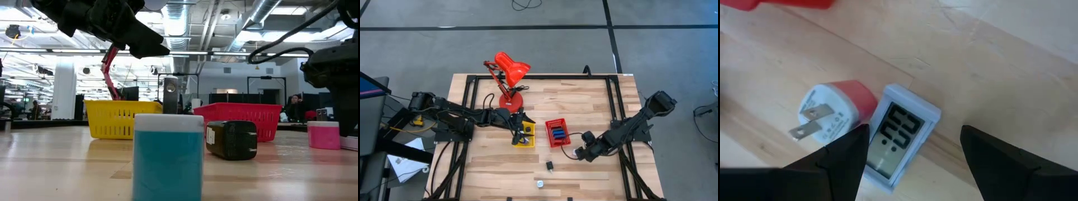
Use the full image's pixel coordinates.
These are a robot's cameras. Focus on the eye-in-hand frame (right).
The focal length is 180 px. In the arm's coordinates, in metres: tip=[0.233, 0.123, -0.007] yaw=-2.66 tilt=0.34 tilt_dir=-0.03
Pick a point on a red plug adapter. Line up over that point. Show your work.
Red plug adapter: at (832, 111)
Spot straight below the gripper: (916, 132)
Error right in the picture ≈ -0.038 m
Error up in the picture ≈ 0.016 m
Picture right, in the arm's axes = (cos(yaw), sin(yaw)) = (cos(-2.66), sin(-2.66)) = (-0.886, -0.463)
Picture up, in the arm's axes = (-sin(yaw), cos(yaw)) = (0.463, -0.886)
Move = error right × picture right + error up × picture up = -0.038 × (-0.886, -0.463) + 0.016 × (0.463, -0.886) = (0.041, 0.003) m
New position = tip + move = (0.233, 0.123) + (0.041, 0.003) = (0.274, 0.126) m
Distance to move = √(0.041² + 0.003²) = 0.041 m
Already lined up (within 0.02 m)? 0.041 ≥ 0.02, so no
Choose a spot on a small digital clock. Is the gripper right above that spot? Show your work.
Small digital clock: at (899, 141)
Spot straight below the gripper: (916, 132)
Error right in the picture ≈ -0.010 m
Error up in the picture ≈ -0.006 m
Picture right, in the arm's axes = (cos(yaw), sin(yaw)) = (cos(-2.66), sin(-2.66)) = (-0.886, -0.463)
Picture up, in the arm's axes = (-sin(yaw), cos(yaw)) = (0.463, -0.886)
Move = error right × picture right + error up × picture up = -0.010 × (-0.886, -0.463) + (-0.006) × (0.463, -0.886) = (0.006, 0.010) m
New position = tip + move = (0.233, 0.123) + (0.006, 0.010) = (0.239, 0.133) m
Distance to move = √(0.006² + 0.010²) = 0.012 m
Lined up (within 0.02 m)? 0.012 < 0.02, so yes
